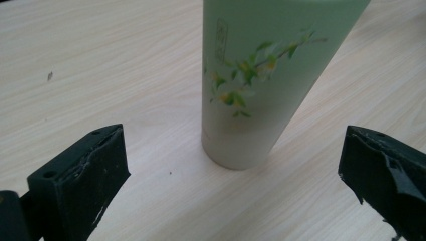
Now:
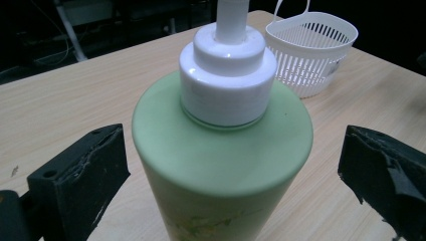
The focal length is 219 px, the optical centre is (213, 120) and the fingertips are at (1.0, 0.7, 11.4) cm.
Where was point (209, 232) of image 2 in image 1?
[267, 73]
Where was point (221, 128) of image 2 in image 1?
out of view
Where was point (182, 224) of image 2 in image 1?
[240, 68]
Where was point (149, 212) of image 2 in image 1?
[180, 116]
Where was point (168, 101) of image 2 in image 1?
out of view
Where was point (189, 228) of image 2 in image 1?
[248, 71]
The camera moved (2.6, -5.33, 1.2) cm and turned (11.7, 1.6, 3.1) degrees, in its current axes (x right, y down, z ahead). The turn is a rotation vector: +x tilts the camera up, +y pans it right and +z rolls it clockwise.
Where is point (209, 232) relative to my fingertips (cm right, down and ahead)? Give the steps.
In image 1: (267, 73)
Lens distortion: small
Corrected for the turn = (267, 73) rotated by (-11.7, -1.6, -3.1) degrees = (258, 116)
Shift in y = 116 - 232 = -116 px
Pixels from centre = 116 - 120 = -4 px
Depth = (focal length · move down - pixels from centre · move ahead) / shift = (219 · (-5.33) - (-4) · 1.2) / (-116) = (-1167.27 - (-4.8)) / (-116) = -1162.47 / (-116) = 10.0 cm
Right of the camera = (x - centre x) · depth / focal length = (209 - 213) · 10.0 / 219 = -0.2 cm
Down from the camera = (y - centre y) · depth / focal length = (232 - 120) · 10.0 / 219 = 5.1 cm
Offset = (right, down, depth) - fingertips = (-0.2, 5.1, 10.0) - (1.0, 0.7, 11.4) = (-1.2, 4.4, -1.4) cm
Between the fingers? no
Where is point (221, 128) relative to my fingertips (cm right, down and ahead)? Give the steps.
In image 1: out of view, so can't triangulate
Estimated depth ≈ 8.6 cm
Right of the camera = (x - centre x) · depth / focal length = (221 - 213) · 8.6 / 219 = 0.3 cm
Down from the camera = (y - centre y) · depth / focal length = (128 - 120) · 8.6 / 219 = 0.3 cm
Offset = (right, down, depth) - fingertips = (0.3, 0.3, 8.6) - (1.0, 0.7, 11.4) = (-0.7, -0.4, -2.8) cm
Between the fingers? maybe
